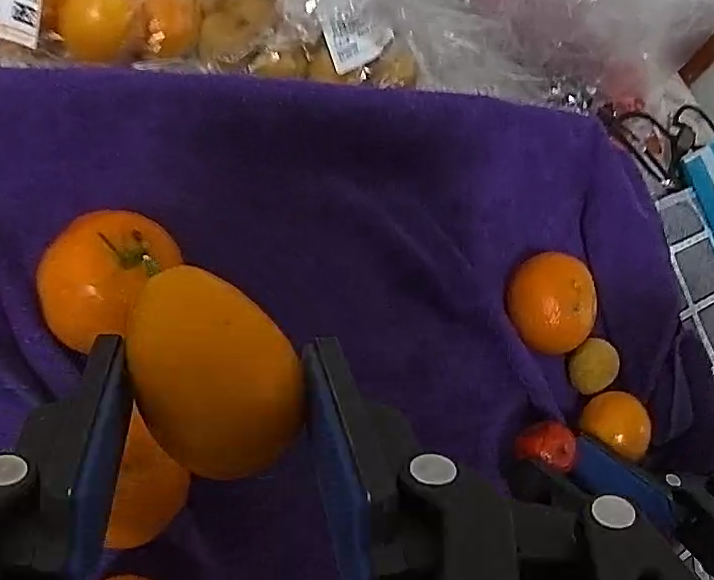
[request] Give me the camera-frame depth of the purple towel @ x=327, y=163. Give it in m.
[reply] 0.236
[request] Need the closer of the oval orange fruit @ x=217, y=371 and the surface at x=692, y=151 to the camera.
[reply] oval orange fruit @ x=217, y=371
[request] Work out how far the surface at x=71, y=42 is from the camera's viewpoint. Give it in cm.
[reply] 19.6
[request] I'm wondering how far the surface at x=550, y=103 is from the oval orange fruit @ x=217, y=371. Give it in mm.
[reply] 271
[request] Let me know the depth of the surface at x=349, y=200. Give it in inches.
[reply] 9.5
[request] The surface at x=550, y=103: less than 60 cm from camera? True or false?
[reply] true
